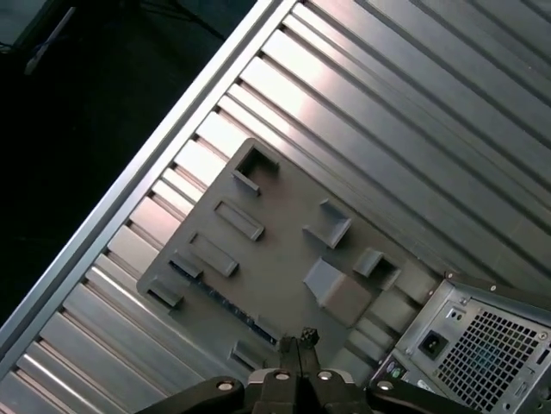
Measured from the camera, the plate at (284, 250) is 36.7 centimeters away.
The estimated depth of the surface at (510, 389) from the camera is 22.5 centimeters.
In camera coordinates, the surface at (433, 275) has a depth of 37.7 centimeters.
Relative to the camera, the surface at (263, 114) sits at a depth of 38.0 centimeters.
